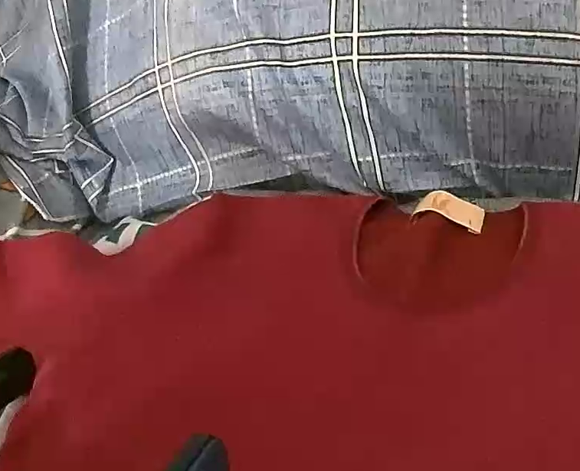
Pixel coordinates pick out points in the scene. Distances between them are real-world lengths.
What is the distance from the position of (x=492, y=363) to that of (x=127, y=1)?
15.29 inches

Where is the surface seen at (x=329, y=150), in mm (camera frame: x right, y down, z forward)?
(25, -57, 316)

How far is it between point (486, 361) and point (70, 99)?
15.52 inches

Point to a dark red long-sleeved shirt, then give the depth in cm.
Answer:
[414,390], 16.3 cm

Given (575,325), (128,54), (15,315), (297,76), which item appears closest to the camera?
(575,325)

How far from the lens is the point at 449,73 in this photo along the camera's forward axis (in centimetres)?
26.0

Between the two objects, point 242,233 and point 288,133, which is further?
point 288,133

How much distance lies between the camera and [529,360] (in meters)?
0.16

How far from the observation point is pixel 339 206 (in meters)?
0.29

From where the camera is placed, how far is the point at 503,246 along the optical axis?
0.22m

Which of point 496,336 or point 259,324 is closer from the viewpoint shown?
point 496,336

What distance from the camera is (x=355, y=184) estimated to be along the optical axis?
321mm

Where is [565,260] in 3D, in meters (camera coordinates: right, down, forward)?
(0.125, 0.010, 0.191)

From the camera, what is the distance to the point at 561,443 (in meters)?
0.12

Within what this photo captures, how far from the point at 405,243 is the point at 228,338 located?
0.337 ft

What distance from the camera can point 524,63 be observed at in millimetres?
237

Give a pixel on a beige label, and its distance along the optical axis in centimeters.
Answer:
(448,214), 24.6 centimeters

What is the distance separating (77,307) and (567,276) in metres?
0.26

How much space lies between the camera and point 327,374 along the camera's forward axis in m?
0.18
